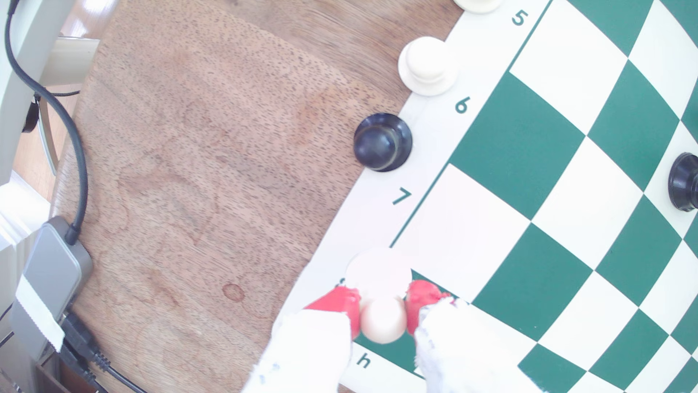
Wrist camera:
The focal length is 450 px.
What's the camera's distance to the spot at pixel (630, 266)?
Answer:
Roughly 6.0 in.
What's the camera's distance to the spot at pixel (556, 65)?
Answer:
Roughly 5.2 in.
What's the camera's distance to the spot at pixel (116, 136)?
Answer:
Roughly 5.7 in.
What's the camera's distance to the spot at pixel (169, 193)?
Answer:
Roughly 5.9 in.
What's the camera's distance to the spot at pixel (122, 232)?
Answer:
Roughly 6.1 in.
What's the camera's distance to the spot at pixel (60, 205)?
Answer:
Roughly 6.0 in.
